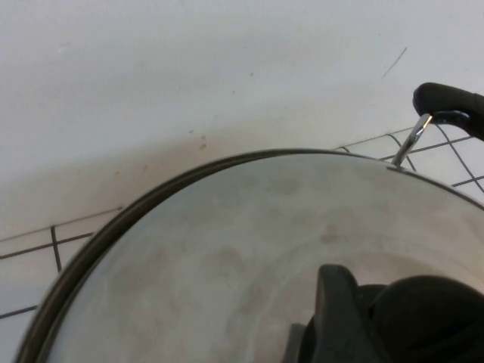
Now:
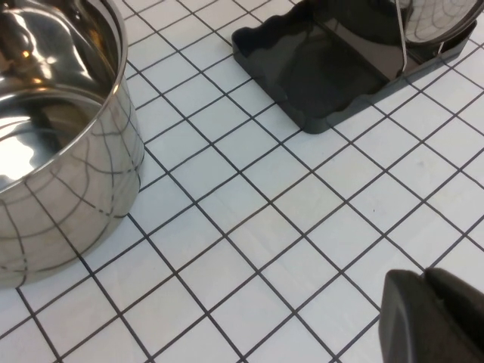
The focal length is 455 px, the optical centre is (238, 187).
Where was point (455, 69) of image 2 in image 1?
out of view
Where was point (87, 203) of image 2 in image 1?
out of view
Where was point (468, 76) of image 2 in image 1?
out of view
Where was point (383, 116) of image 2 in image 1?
out of view
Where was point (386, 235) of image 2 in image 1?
out of view
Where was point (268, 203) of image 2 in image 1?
out of view
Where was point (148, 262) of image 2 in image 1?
out of view
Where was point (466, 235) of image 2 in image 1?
out of view
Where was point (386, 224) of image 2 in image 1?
out of view
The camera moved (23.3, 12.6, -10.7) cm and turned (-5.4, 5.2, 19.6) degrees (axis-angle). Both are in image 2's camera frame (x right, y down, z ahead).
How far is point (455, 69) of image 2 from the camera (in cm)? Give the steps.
Same point in image 1: out of view, so can't triangulate
Estimated depth ≈ 46.1 cm
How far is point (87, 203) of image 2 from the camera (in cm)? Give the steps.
Same point in image 1: out of view, so can't triangulate
Estimated depth ≈ 31.6 cm
